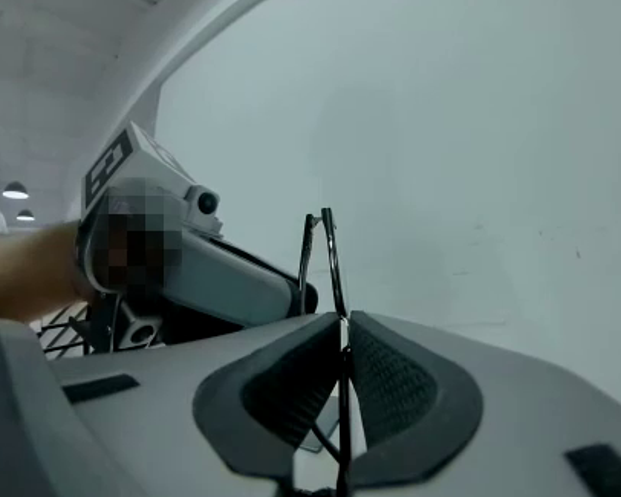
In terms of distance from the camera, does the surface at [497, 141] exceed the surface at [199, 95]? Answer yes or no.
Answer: no
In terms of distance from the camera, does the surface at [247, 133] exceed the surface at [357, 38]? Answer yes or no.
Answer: yes
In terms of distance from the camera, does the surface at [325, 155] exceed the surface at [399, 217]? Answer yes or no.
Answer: yes
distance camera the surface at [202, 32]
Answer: 31.5 in
